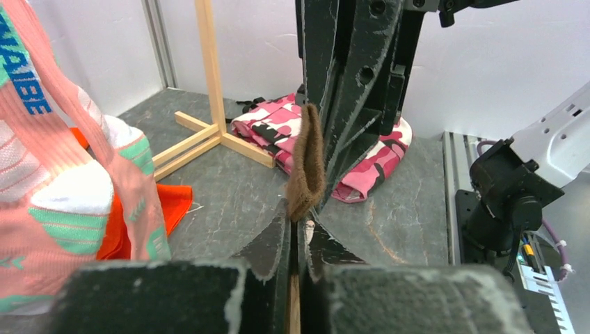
The depth of the spot at <203, 104> is 29.0 inches.
When the spot at <381, 127> and the spot at <373, 81> are compared by camera distance, the farther is the spot at <381, 127>.
In this image, the depth of the spot at <548, 225> is roughly 18.1 inches.
The spot at <8, 113> lies at roughly 8.0 inches from the camera.
The depth of the spot at <434, 69> exceeds that of the spot at <12, 161> by 15.9 inches.
Between the spot at <8, 113> and the spot at <381, 127>, the distance is 10.0 inches.
Going straight from the spot at <12, 161> to the spot at <373, 81> covers 9.8 inches.
